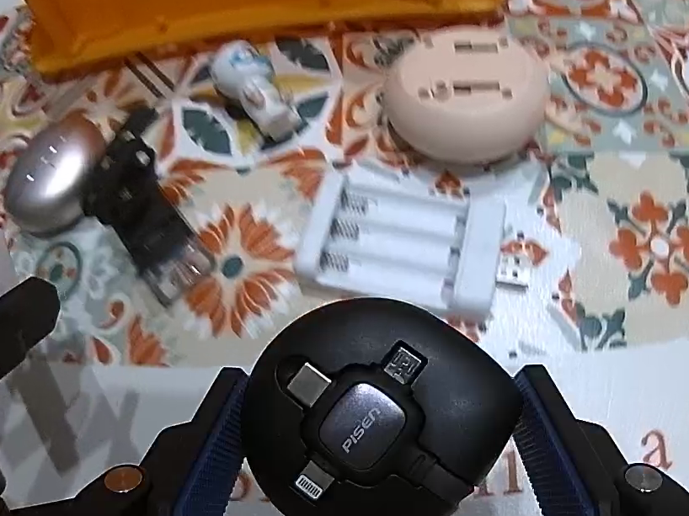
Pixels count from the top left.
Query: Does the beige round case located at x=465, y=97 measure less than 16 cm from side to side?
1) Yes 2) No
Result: 1
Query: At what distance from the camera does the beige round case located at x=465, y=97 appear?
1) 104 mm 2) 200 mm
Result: 2
